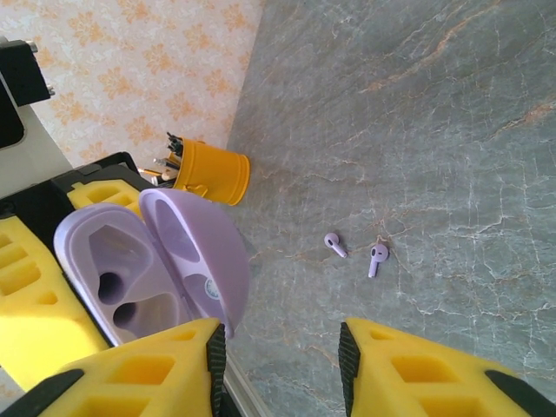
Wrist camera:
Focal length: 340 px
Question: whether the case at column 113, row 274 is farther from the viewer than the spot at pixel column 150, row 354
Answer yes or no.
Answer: Yes

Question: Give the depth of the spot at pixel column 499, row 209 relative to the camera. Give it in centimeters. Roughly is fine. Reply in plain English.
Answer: Approximately 23cm.

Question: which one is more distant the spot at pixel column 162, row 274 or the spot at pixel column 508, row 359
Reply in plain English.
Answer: Farther: the spot at pixel column 508, row 359

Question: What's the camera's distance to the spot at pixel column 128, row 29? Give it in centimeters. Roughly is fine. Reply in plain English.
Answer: About 63cm.

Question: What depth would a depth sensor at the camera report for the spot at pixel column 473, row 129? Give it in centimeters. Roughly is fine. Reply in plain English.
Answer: Estimated at 26cm.

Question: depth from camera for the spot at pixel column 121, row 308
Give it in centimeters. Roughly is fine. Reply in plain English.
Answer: 10cm.

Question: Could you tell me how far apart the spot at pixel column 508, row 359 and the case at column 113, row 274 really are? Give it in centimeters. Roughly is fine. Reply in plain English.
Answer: Estimated: 23cm.

